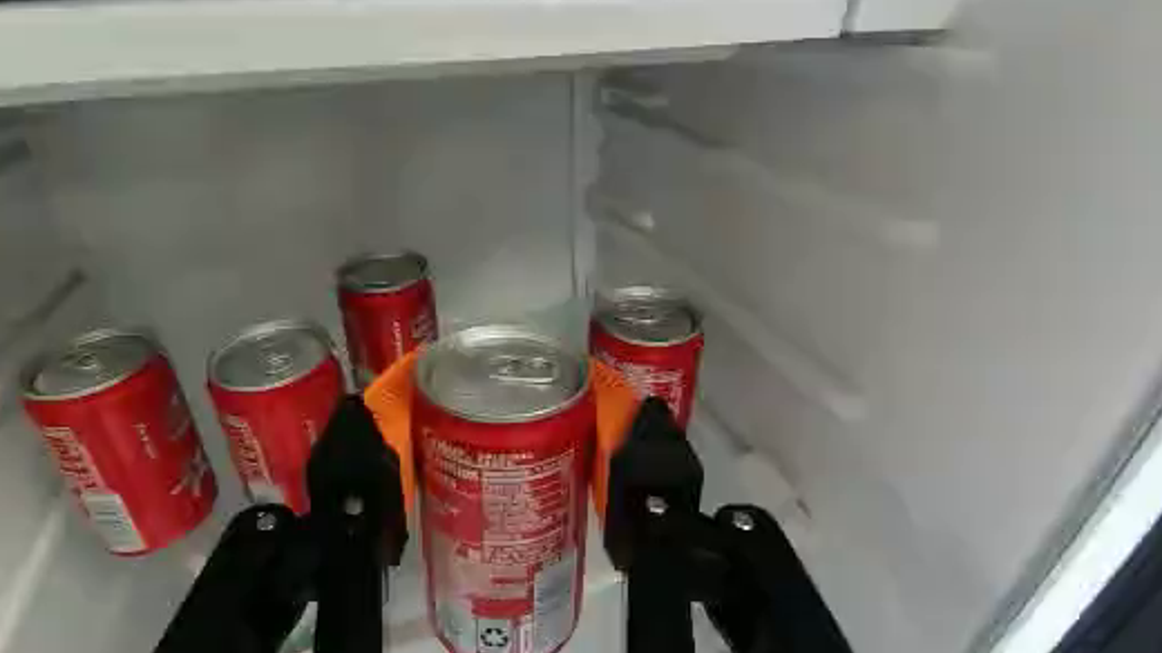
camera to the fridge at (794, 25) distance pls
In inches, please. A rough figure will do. 6
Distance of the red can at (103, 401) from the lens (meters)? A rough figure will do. 0.23
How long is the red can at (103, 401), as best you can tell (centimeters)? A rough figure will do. 11
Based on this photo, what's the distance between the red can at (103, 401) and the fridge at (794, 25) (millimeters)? 299
